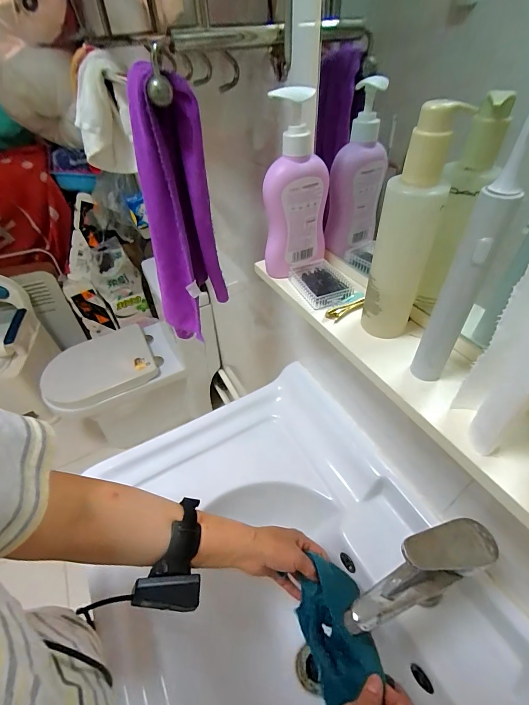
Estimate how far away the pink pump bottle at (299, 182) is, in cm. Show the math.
Opposite edges: (286, 86), (286, 278)
Actual size ≈ 22.3 cm
Size in pixels = 278 - 86 = 192 px
Focal length ≈ 330 px
Depth = focal length · actual size / size in pixels = 330 · 22.3 / 192 = 38.3 cm
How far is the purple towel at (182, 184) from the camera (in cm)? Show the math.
Opposite edges: (147, 61), (189, 338)
Actual size ≈ 42.4 cm
Size in pixels = √((189 - 147)² + (338 - 61)²) = 280 px
Depth = focal length · actual size / size in pixels = 330 · 42.4 / 280 = 50.0 cm
